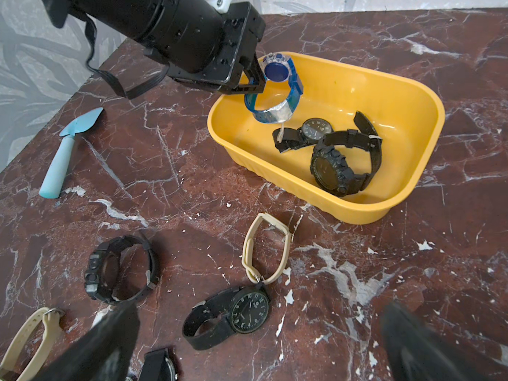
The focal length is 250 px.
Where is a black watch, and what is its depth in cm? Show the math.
Pixel: (242, 303)
Edges: (183, 331), (269, 299)
Size in pixels = sqrt((269 - 183)**2 + (331 - 299)**2) = 92 px
Physical size ~ 9.0 cm
Distance from the camera = focal length * physical size / size in pixels = 250 * 9.0 / 92 = 24.5 cm
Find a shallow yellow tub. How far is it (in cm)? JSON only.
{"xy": [398, 103], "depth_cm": 28.9}
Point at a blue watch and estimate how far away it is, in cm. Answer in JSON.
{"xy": [276, 63], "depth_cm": 29.0}
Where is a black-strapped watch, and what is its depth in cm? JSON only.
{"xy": [103, 268], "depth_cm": 27.4}
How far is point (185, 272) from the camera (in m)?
0.29
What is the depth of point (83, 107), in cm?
52.6
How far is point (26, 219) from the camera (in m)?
0.40
